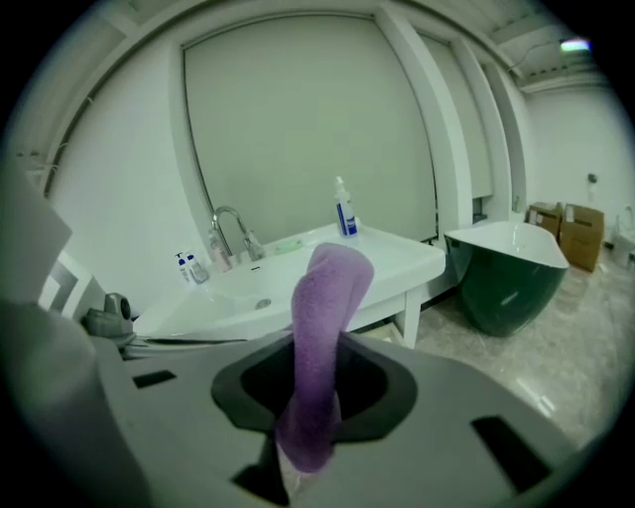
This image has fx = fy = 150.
Hey, which is nearer the camera, the point at (256, 212) or the purple cloth at pixel (327, 289)? the purple cloth at pixel (327, 289)
Pick the nearer of the point at (190, 241) and the point at (351, 175). the point at (190, 241)
Which one is closer up, the point at (381, 240) or the point at (264, 120)? the point at (381, 240)
What's the z-distance of the point at (378, 194) from the camera? Measure in centimetres. about 89.9 cm
How far apart are the point at (351, 175) and the purple cloth at pixel (327, 289) in real space, point to point? Measure in centimetres. about 91.7 cm
Estimate depth: the point at (210, 156). Measure in centimetres. about 65.7 cm
